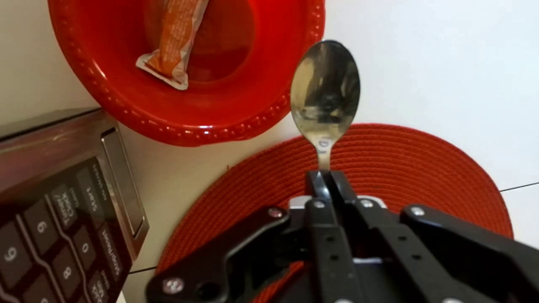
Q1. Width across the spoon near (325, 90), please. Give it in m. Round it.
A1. 0.04 metres

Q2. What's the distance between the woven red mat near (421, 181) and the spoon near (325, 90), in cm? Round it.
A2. 17 centimetres

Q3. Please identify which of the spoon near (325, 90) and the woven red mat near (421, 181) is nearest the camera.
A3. the spoon

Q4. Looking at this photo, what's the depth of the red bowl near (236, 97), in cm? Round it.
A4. 22 centimetres

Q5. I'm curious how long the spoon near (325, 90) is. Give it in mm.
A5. 54 millimetres

